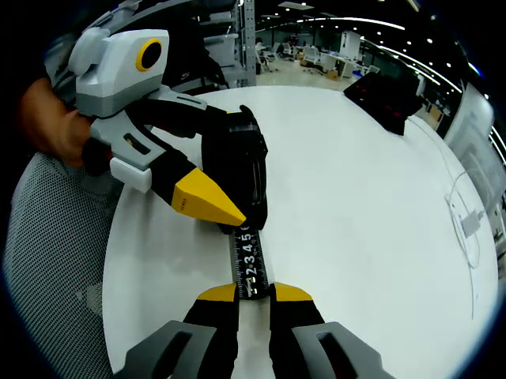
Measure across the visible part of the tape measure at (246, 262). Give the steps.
True span ≈ 2.2 cm
Opposite edges: (233, 265), (263, 260)
Apparent span = √((263 - 233)² + (265 - 260)²) = 30 px
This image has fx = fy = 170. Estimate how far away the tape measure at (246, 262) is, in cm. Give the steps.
Depth = focal length · true span / apparent span = 170 · 2.2 / 30 = 12.5 cm
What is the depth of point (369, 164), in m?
0.21
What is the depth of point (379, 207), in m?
0.17
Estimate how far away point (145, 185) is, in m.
0.10
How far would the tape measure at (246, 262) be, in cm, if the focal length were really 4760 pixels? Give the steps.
Depth = focal length · true span / apparent span = 4760 · 2.2 / 30 = 349.1 cm
